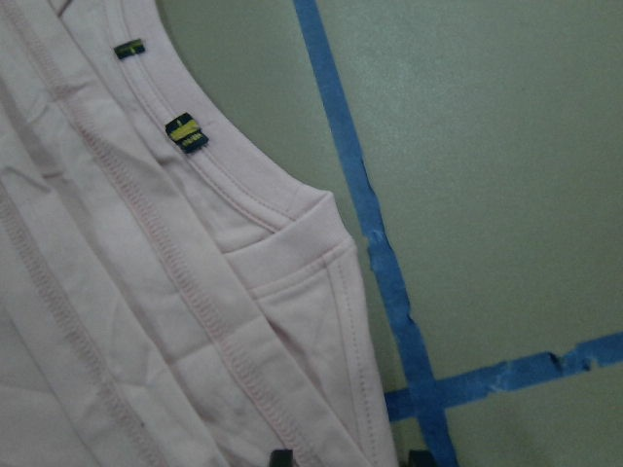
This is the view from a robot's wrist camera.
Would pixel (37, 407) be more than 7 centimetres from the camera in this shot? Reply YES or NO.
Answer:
YES
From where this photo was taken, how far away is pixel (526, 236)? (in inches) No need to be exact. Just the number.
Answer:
7
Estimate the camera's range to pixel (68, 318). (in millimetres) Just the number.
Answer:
169
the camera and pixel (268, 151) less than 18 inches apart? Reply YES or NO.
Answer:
YES
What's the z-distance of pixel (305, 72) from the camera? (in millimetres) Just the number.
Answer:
195
